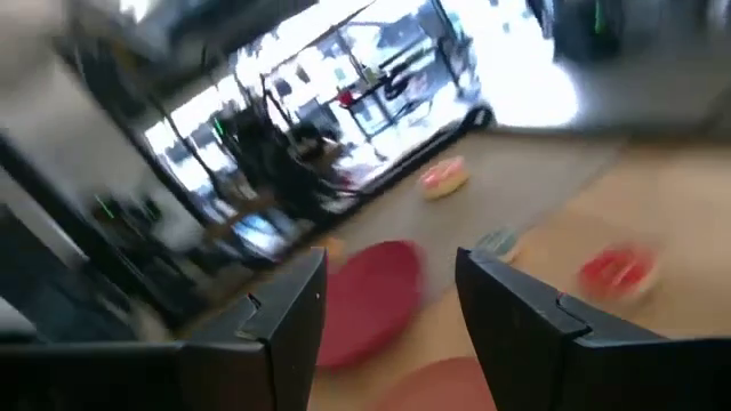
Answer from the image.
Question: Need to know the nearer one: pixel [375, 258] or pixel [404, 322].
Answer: Pixel [404, 322].

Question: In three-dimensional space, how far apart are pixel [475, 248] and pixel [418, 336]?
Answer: 125 mm.

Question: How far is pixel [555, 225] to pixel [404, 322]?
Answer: 182 mm.

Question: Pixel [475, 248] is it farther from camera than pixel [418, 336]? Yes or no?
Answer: Yes.

